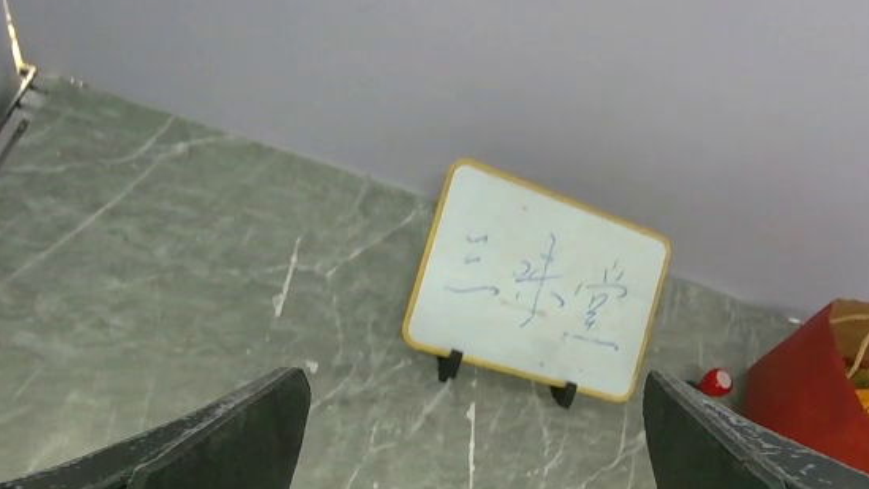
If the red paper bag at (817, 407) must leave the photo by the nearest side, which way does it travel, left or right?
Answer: right
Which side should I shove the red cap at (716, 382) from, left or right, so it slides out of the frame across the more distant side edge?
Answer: right
